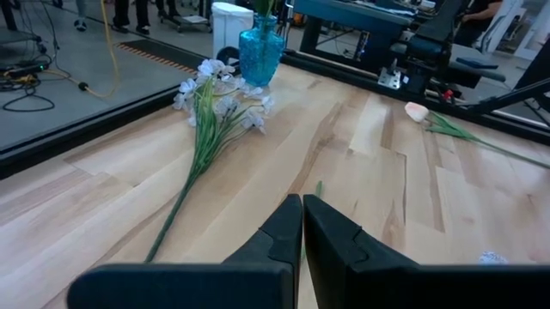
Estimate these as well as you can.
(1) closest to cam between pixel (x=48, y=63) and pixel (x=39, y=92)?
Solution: pixel (x=39, y=92)
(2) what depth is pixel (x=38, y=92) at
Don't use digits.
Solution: two hundred two centimetres
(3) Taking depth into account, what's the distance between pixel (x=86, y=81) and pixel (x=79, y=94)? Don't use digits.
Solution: twenty-eight centimetres
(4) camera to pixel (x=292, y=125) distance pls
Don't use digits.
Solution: forty-five centimetres
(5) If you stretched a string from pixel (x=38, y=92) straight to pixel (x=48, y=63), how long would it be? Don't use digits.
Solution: fifty-eight centimetres
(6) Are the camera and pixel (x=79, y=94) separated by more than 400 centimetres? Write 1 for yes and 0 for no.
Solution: 0
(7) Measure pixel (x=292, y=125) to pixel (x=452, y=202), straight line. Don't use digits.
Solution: twenty-five centimetres
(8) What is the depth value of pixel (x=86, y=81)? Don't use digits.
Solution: two hundred thirty centimetres
